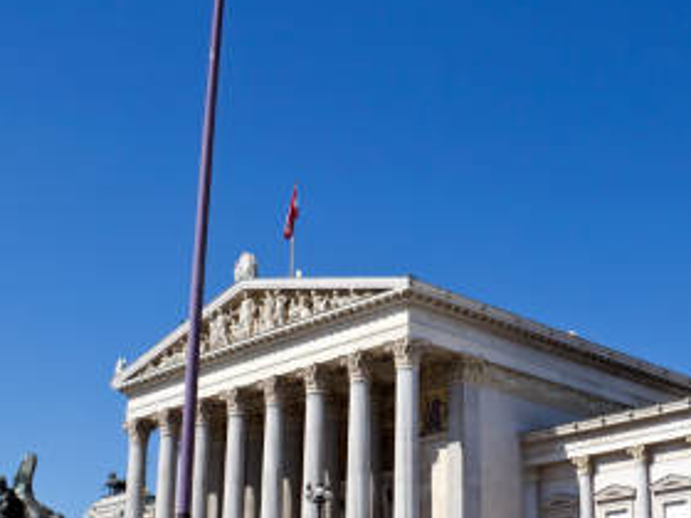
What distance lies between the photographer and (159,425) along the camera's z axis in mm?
63515

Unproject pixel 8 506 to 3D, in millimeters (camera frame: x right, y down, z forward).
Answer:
(-6839, 5040, 24655)

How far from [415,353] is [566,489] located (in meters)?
8.96

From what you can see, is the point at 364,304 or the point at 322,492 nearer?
the point at 322,492

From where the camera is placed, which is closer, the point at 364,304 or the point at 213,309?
the point at 364,304

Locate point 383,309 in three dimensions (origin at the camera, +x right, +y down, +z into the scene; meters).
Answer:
(1.61, 2.13, 50.99)

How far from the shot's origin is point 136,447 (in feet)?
211

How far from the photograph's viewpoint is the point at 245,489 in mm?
60444

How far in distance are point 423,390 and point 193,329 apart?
28.9 metres

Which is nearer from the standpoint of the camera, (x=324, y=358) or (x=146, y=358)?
(x=324, y=358)

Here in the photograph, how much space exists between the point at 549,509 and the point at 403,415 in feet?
27.0

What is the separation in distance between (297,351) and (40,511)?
3050 cm

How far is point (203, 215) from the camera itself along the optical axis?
28.4 m

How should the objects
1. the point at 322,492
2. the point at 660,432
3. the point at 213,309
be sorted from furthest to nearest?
the point at 213,309, the point at 660,432, the point at 322,492

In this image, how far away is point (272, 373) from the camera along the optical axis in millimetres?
55804

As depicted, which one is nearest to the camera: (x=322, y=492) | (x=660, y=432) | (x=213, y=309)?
(x=322, y=492)

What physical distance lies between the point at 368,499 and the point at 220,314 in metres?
14.8

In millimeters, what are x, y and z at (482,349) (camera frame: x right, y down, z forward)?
(5864, 3862, 51939)

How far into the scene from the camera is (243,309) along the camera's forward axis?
5873 cm

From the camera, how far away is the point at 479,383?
51518 millimetres

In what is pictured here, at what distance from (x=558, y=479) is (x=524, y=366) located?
5.21 m

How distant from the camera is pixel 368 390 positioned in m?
52.5

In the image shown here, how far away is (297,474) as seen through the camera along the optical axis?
197 ft
